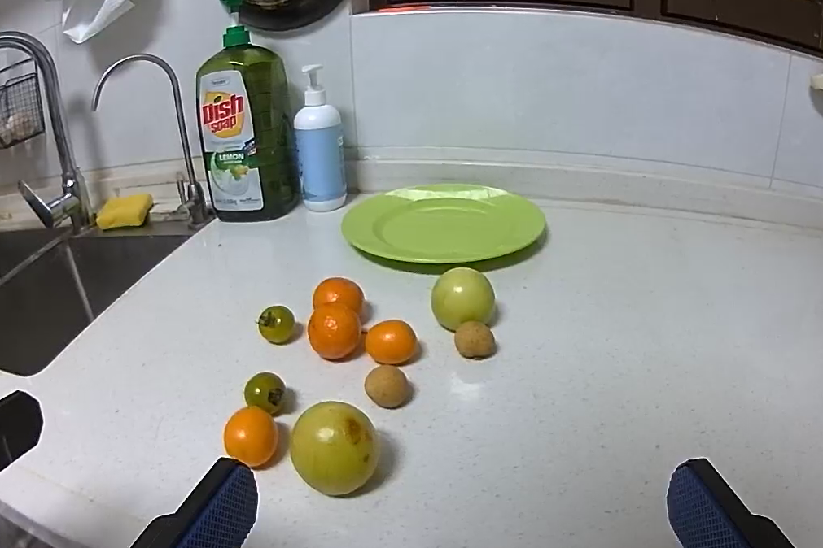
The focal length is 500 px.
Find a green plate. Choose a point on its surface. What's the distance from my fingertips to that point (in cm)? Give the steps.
Where the fingertips would meet: at (466, 450), depth ≈ 12.9 cm
Green plate: at (444, 227), depth ≈ 55.9 cm
Ahead = object depth - fingertip depth = 55.9 - 12.9 = 43.0 cm
Right of the fingertips ≈ -2.1 cm
Down from the fingertips ≈ -13.2 cm
Total distance = sqrt(ahead^2 + right^2 + down^2) = sqrt(43.0^2 + (-2.1)^2 + (-13.2)^2) = 45.0 cm
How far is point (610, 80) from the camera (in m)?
0.58
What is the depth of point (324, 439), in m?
0.24
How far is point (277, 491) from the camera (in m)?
0.26
